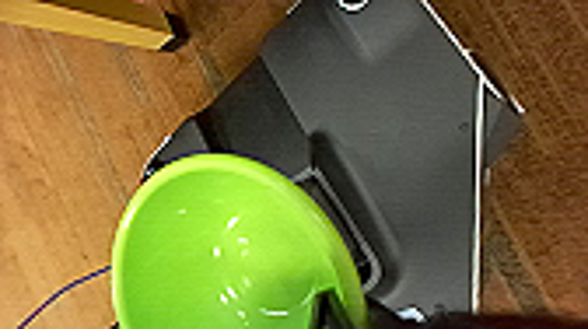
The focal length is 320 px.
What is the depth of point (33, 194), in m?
1.511
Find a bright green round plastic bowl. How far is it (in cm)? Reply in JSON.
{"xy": [229, 253], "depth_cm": 16.6}
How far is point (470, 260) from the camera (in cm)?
37.7
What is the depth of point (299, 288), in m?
0.156
